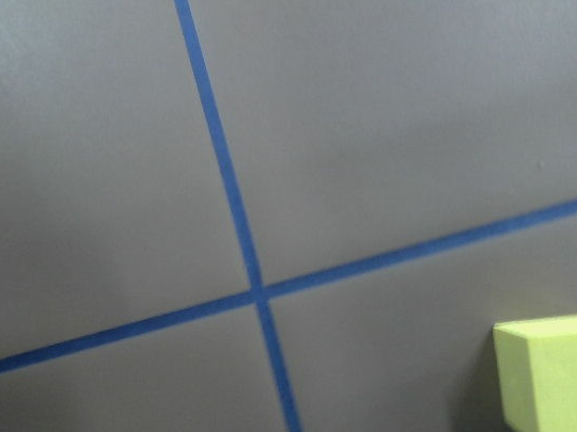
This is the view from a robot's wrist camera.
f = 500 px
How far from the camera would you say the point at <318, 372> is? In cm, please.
33.2 cm
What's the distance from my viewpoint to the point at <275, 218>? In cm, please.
34.4 cm
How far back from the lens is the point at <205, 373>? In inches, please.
13.3 in
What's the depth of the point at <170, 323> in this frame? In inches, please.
13.5 in
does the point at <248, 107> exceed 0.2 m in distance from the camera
yes
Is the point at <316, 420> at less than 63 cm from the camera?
yes
